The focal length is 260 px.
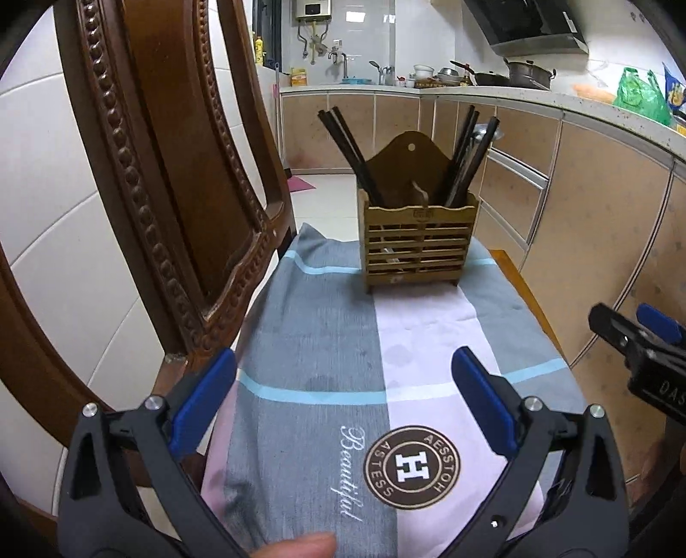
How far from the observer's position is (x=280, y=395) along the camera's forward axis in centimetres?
23.9

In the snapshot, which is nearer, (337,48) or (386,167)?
(386,167)

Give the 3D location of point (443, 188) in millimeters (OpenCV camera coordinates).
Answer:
(133, -114, 327)

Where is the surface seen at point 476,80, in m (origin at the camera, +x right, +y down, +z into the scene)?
(0.827, -1.215, 1.177)

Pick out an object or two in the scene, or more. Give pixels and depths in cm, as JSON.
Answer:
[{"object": "cloth", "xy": [326, 326], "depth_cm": 31.4}, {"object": "wooden holder", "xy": [416, 245], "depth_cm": 31.5}]

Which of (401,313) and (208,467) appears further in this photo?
(401,313)

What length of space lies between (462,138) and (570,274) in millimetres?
568

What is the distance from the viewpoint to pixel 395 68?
176.5cm

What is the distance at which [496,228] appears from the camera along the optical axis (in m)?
0.949

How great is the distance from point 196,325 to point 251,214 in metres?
0.151

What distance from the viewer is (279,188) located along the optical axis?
1.213 ft

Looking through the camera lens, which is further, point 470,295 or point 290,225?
point 290,225

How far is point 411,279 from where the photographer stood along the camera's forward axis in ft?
1.157

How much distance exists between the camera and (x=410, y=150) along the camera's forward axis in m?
0.302

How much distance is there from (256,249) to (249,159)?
1253 mm

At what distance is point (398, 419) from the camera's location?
215 mm

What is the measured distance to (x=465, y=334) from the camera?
28.9 centimetres

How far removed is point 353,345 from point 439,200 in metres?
0.221
